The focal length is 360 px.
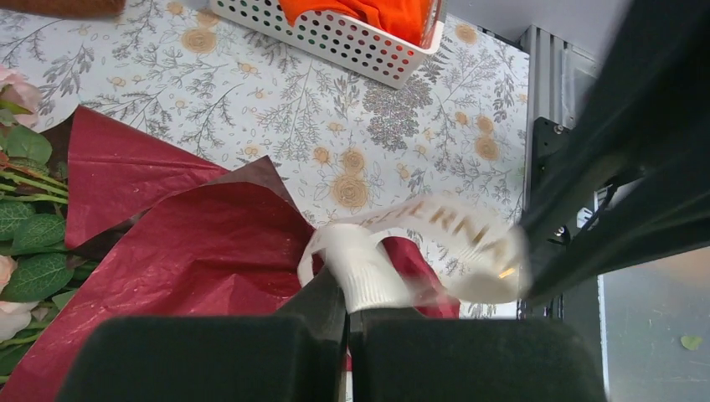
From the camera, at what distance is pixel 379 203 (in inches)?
16.99

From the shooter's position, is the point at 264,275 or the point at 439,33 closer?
the point at 264,275

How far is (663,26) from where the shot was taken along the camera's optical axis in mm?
97

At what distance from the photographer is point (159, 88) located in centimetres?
40.4

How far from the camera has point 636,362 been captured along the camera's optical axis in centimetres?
44.9

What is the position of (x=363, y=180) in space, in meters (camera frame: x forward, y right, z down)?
(0.436, 0.009, -0.029)

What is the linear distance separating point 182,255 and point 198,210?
3.9 cm

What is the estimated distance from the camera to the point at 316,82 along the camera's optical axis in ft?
1.541

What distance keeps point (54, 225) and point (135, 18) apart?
0.280 meters

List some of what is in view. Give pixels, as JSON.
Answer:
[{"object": "ribbon", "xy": [444, 230]}]

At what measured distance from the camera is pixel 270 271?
12.49 inches

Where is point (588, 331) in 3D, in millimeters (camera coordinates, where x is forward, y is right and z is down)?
(444, 289, 157)

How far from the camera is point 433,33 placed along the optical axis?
1.470 feet

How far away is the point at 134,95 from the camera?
1.289 feet

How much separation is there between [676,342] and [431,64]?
511 mm

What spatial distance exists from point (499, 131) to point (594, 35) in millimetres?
314

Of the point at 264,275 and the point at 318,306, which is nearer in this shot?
the point at 318,306

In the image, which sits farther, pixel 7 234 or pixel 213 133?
pixel 213 133
